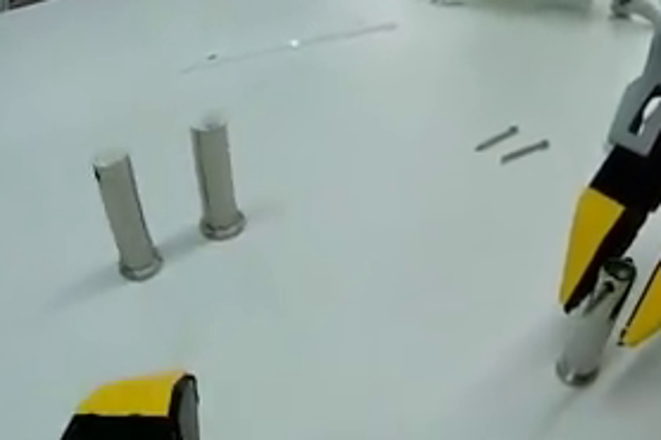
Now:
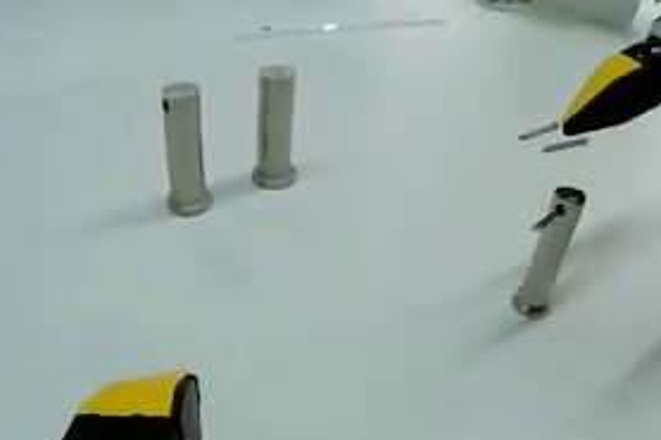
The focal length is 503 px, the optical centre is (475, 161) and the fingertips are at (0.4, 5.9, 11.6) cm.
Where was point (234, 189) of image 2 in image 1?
[183, 244]
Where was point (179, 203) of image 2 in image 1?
[129, 268]
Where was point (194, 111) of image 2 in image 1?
[127, 176]
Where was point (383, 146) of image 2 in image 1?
[335, 176]
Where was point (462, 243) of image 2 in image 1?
[423, 275]
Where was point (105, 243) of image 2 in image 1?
[63, 318]
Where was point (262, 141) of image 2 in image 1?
[204, 193]
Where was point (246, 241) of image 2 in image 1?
[200, 296]
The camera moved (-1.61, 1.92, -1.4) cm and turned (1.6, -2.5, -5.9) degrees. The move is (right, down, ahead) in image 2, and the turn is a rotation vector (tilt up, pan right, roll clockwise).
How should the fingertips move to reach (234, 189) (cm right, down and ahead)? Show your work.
Same point in image 1: (183, 244)
Lens distortion: too large to triangulate
Depth by eye ≈ 25.2 cm
Right of the camera ≈ -13.2 cm
Down from the camera ≈ 1.5 cm
From the fingertips = (right, down, depth) - fingertips = (-13.2, 1.5, 25.2) - (0.4, 5.9, 11.6) = (-13.6, -4.4, 13.6) cm
Between the fingers? no
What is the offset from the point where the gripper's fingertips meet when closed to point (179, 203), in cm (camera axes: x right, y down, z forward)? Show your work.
Same point in image 1: (129, 268)
Lens distortion: too large to triangulate
Depth by eye ≈ 22.1 cm
Right of the camera ≈ -14.9 cm
Down from the camera ≈ 2.1 cm
From the fingertips = (right, down, depth) - fingertips = (-14.9, 2.1, 22.1) - (0.4, 5.9, 11.6) = (-15.3, -3.8, 10.5) cm
Between the fingers? no
